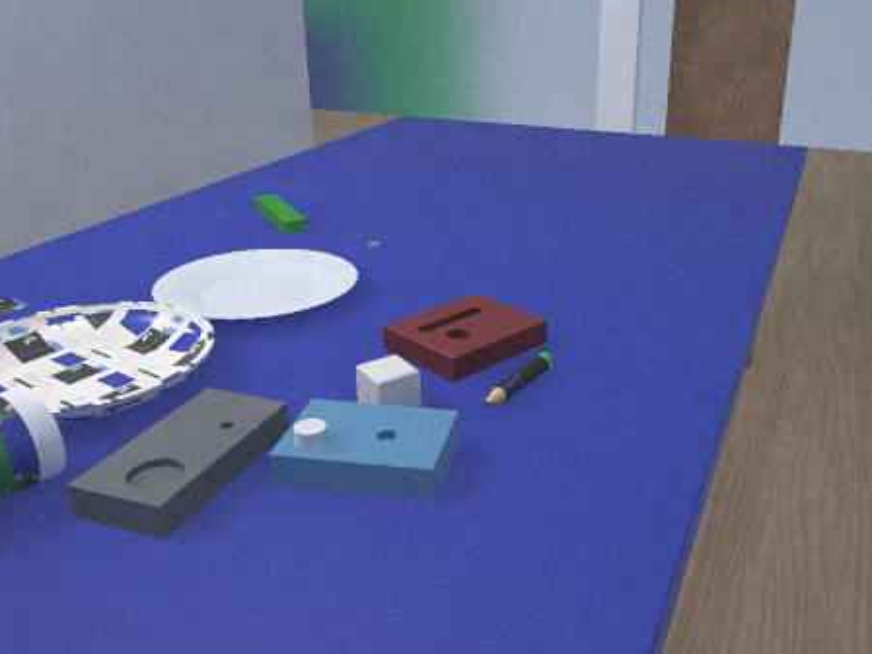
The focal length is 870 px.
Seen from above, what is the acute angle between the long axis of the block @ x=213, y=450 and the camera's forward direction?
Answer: 24°
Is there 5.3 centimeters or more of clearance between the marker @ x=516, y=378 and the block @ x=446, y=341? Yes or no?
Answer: no
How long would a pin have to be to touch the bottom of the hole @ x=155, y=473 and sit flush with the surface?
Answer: 0.5 centimeters
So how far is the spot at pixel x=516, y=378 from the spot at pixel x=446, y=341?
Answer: 7.1 centimeters
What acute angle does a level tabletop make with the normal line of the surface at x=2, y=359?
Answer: 66°
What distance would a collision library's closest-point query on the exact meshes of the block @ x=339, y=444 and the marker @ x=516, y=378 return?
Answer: 3.7 centimeters
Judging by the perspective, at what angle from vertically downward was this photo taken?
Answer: 66°
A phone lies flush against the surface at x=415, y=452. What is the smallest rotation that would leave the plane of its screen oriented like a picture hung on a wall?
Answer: 90°
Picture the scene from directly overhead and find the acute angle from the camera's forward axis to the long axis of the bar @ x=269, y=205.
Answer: 25°
